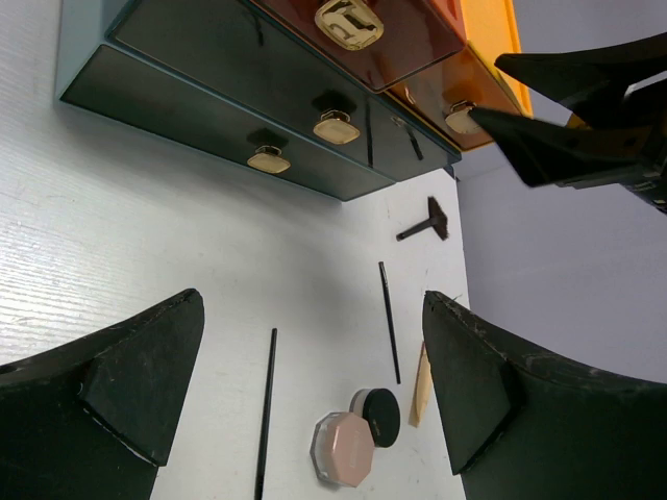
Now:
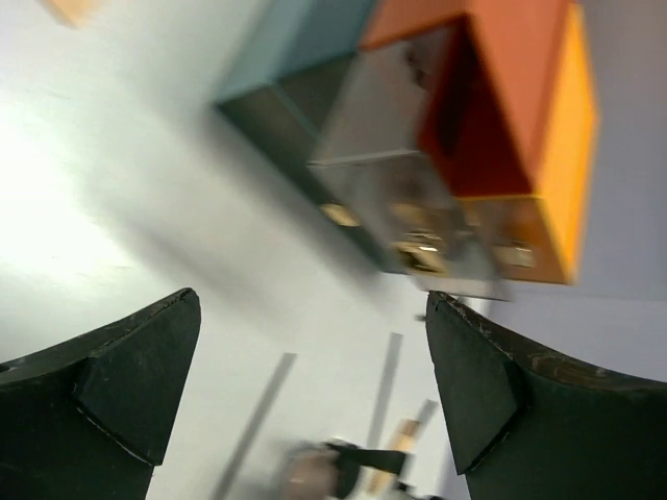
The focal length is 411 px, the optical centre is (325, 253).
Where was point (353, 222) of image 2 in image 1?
[287, 163]
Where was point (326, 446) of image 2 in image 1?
[355, 400]
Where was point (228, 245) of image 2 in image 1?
[155, 241]
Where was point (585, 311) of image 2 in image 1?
hidden
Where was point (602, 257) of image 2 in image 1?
hidden
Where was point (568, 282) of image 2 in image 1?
hidden
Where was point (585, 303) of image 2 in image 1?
hidden
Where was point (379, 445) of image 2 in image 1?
[410, 373]
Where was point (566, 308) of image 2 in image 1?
hidden
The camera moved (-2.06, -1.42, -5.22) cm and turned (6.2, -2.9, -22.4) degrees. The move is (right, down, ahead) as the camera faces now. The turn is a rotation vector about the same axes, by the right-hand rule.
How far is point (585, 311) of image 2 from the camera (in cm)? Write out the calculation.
Same point in image 1: hidden, so can't triangulate
Depth by eye ≈ 83.8 cm
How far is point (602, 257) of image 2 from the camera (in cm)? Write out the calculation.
Same point in image 1: hidden, so can't triangulate
Depth by eye ≈ 75.5 cm
